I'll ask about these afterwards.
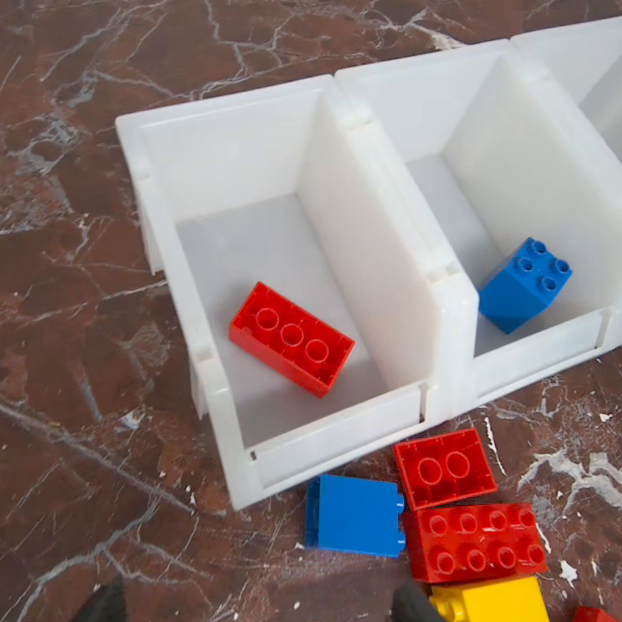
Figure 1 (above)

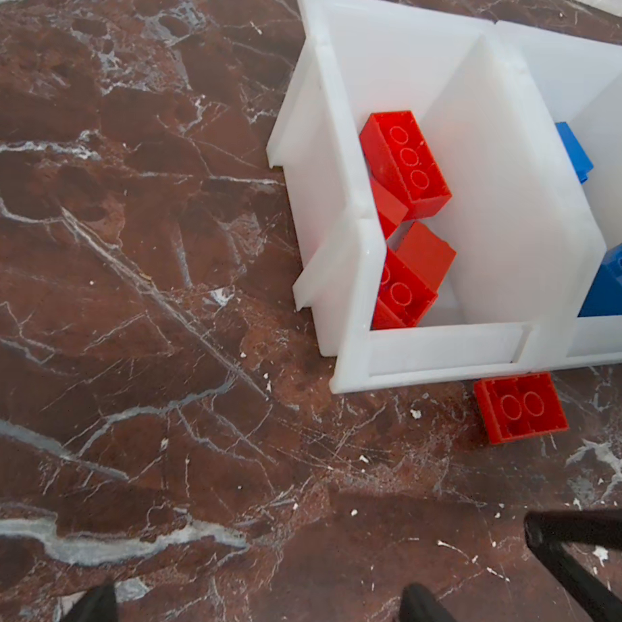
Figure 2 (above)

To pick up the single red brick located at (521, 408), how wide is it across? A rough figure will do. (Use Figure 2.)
Just about 3 cm.
